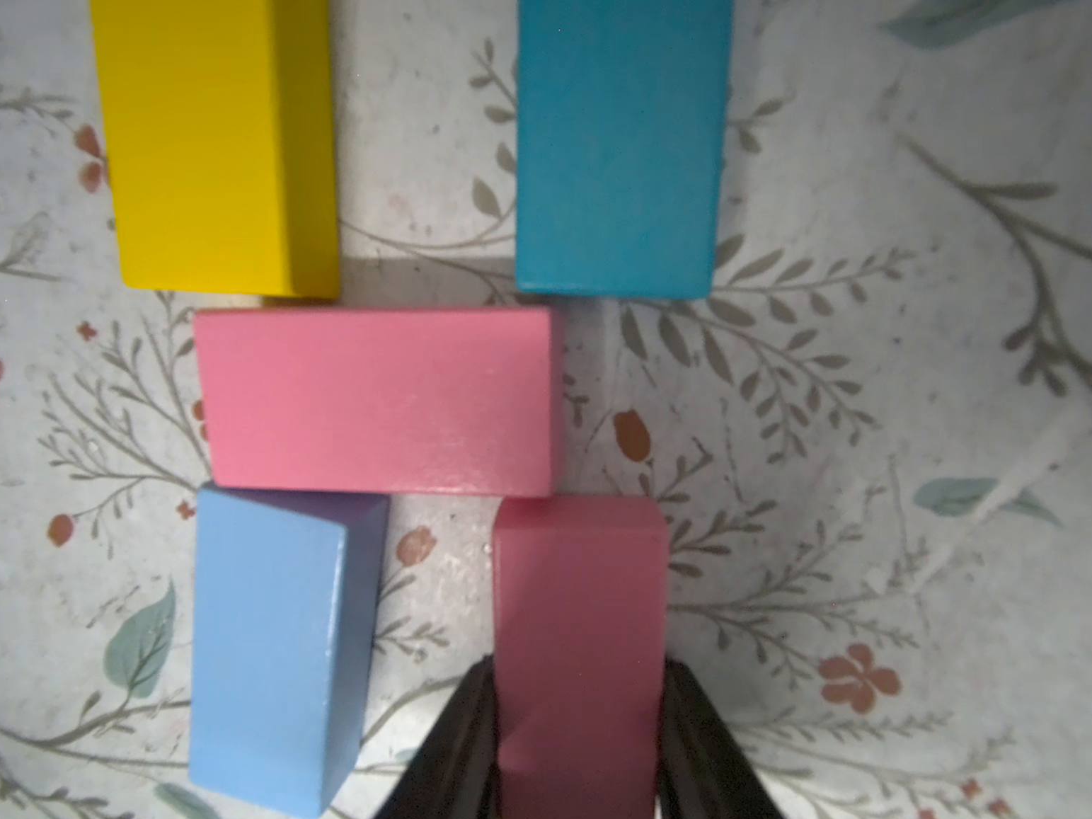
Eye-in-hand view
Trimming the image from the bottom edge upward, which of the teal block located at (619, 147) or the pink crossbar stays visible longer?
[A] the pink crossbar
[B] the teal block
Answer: [B] the teal block
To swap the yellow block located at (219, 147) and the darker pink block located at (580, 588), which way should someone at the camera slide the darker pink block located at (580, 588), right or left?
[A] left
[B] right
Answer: [A] left
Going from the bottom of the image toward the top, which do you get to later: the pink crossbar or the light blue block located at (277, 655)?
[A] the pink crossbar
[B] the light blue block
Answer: [A] the pink crossbar
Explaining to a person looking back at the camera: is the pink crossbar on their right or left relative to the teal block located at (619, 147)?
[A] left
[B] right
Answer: [B] right
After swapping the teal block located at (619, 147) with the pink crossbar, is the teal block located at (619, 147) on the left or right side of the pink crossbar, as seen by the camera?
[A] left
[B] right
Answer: [A] left
